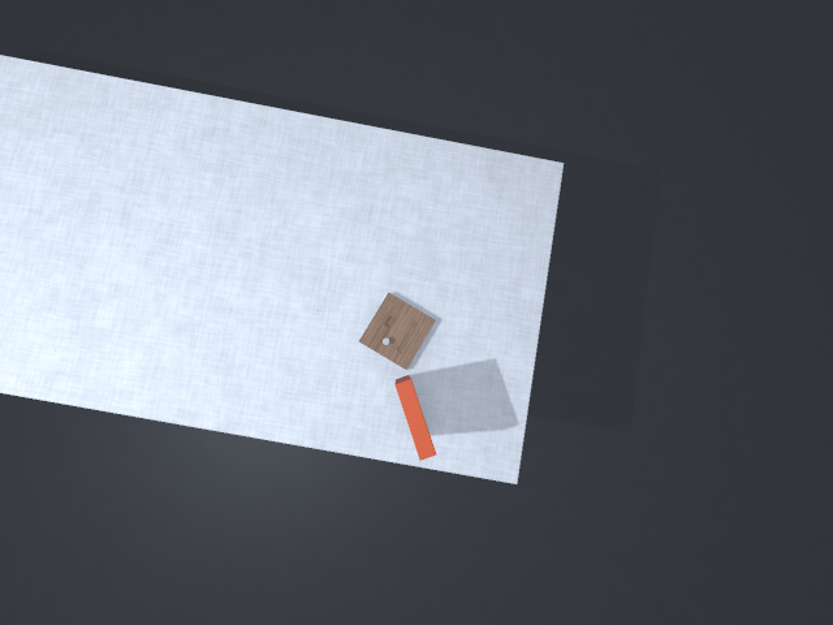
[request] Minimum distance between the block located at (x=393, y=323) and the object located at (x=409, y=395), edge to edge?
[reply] 1.0 cm
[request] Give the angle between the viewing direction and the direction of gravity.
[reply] 7°
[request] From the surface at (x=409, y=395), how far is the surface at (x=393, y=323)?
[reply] 21.7 cm
